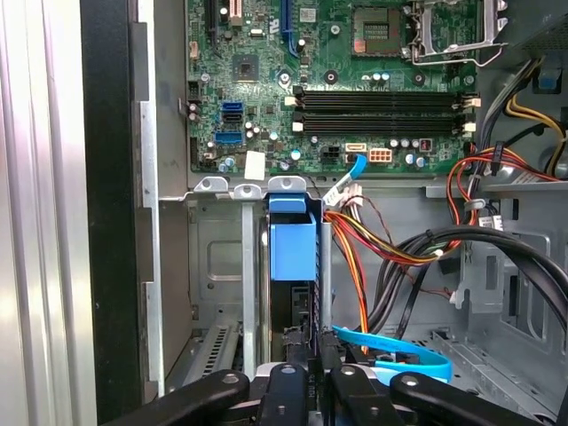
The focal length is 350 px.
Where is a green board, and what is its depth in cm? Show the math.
Position in the image: (216, 74)
Edges: (189, 87), (474, 87)
Span in pixels = 474 - 189 = 285 px
Physical span: about 24.1 cm
Distance = focal length * physical span / span in pixels = 350 * 24.1 / 285 = 29.6 cm
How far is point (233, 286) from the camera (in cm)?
31.8
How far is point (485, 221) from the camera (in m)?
0.273
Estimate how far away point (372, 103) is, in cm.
29.2
